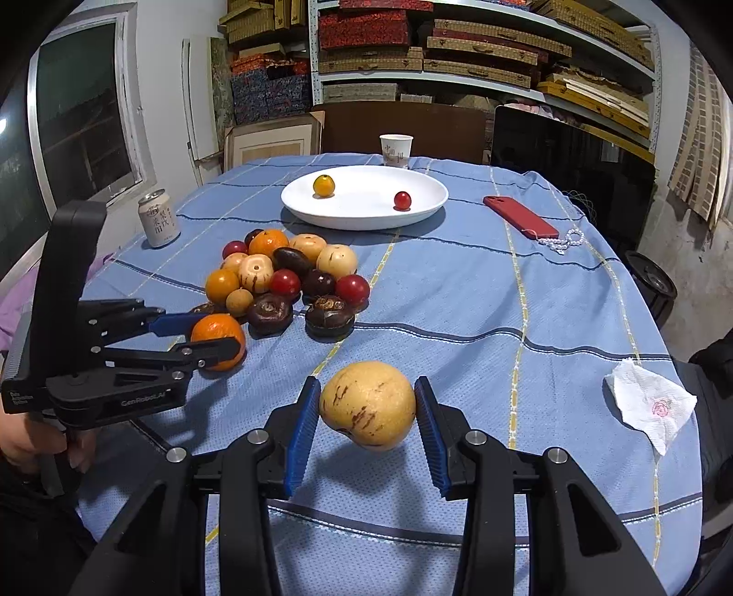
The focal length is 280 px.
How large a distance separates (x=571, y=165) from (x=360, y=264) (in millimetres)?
1345

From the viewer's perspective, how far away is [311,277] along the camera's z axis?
0.854ft

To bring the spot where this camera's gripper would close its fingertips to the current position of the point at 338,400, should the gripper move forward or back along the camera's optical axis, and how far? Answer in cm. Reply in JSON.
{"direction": "back", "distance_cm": 2.2}

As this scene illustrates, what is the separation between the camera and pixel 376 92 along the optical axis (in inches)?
44.04

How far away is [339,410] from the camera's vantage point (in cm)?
10.6

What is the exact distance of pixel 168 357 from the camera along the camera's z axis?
5.17 inches

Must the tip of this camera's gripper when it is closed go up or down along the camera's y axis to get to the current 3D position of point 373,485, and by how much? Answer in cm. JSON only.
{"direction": "down", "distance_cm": 6.4}

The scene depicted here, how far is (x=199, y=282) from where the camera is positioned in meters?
0.299

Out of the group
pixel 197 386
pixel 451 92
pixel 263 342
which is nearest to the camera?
pixel 197 386

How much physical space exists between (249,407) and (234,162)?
5.573ft

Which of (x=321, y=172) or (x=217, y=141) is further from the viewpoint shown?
(x=217, y=141)

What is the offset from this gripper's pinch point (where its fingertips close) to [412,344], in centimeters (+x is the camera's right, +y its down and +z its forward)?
(3.5, -1.0, 9.6)

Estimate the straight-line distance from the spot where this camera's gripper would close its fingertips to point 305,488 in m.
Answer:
0.078

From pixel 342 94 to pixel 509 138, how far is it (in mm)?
872

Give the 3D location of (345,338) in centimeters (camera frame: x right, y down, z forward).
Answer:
(-1.9, 2.1, 23.3)

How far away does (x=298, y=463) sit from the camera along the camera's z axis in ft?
0.254

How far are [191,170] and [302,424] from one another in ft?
5.747

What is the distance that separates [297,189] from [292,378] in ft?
1.146

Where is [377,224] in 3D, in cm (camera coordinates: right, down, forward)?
(1.1, -10.6, 33.0)

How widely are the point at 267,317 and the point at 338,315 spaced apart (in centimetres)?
6.2

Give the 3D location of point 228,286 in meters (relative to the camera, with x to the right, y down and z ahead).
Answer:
(-0.136, -0.025, 0.249)

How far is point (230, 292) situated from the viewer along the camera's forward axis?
0.250 meters

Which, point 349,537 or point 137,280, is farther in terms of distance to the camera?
point 137,280

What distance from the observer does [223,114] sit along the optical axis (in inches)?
49.72

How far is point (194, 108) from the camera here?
1.051 m

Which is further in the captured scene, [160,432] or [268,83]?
[268,83]

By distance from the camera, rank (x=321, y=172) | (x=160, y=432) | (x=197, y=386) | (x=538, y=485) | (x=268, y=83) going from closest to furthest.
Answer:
(x=538, y=485), (x=160, y=432), (x=197, y=386), (x=321, y=172), (x=268, y=83)
